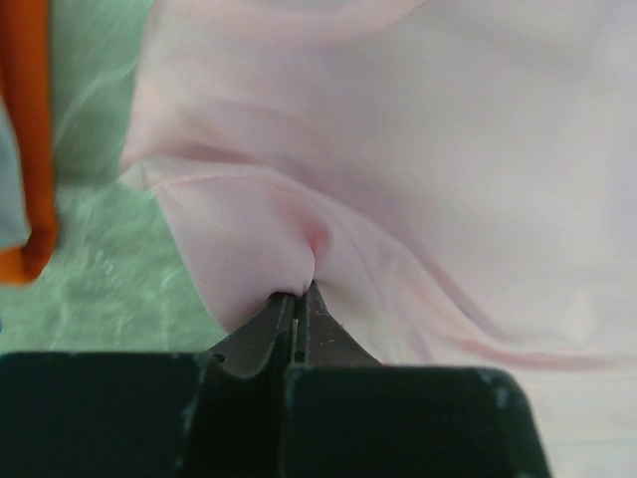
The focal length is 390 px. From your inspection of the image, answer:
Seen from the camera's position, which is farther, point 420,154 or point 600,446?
point 600,446

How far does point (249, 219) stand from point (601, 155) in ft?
0.60

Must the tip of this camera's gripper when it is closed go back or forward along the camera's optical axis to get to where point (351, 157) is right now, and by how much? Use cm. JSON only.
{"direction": "forward", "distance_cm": 2.8}

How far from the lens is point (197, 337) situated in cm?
21.0

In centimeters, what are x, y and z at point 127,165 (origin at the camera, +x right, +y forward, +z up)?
(-7.9, 16.2, 3.2)

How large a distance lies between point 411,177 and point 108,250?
0.478ft

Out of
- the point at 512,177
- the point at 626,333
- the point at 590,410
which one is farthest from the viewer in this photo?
the point at 590,410

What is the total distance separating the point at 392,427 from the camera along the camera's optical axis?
30 millimetres

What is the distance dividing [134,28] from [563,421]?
15.03 inches

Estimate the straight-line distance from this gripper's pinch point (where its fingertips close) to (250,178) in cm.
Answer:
5.1

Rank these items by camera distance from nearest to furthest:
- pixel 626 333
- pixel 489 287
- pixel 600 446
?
pixel 489 287, pixel 626 333, pixel 600 446

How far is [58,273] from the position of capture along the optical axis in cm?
18.0

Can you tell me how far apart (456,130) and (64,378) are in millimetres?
181

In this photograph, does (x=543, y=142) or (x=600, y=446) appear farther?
(x=600, y=446)

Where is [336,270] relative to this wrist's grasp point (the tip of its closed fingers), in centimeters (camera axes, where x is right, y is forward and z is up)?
(1.5, 3.9, 0.4)

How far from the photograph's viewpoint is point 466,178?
7.54 inches

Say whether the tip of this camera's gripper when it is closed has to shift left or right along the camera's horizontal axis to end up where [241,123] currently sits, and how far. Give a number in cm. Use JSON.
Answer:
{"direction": "left", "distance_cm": 2.6}

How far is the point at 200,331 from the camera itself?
20.8cm

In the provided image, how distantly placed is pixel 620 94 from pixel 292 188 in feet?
0.54

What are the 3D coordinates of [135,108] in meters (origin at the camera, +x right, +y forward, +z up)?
(-0.072, 0.153, 0.053)

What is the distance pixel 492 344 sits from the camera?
0.814 ft

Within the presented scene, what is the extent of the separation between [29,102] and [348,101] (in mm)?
120

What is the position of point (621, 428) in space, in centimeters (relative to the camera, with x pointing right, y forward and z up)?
(25.7, 32.6, -15.8)

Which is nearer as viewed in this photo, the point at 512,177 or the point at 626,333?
the point at 512,177

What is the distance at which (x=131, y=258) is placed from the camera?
183mm

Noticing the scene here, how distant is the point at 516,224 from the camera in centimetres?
21.0

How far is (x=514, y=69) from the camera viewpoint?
170 millimetres
